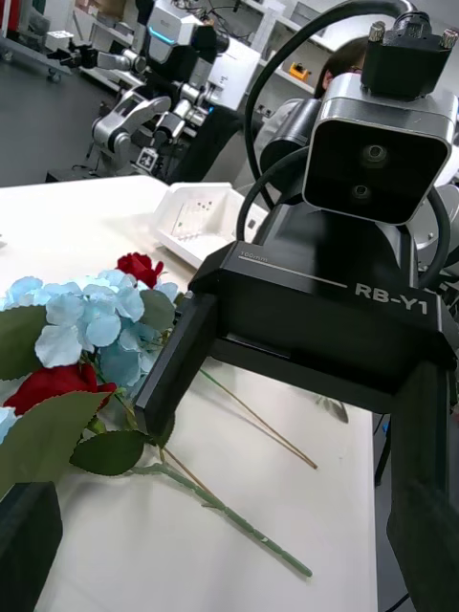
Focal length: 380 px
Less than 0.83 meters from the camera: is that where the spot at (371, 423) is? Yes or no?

Yes

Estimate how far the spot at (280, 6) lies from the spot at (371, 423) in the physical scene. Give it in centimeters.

571.3

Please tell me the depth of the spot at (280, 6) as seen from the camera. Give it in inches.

183.8

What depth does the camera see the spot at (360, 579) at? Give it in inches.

14.2

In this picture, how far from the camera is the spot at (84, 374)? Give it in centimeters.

32.5

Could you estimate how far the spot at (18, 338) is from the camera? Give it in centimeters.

30.0

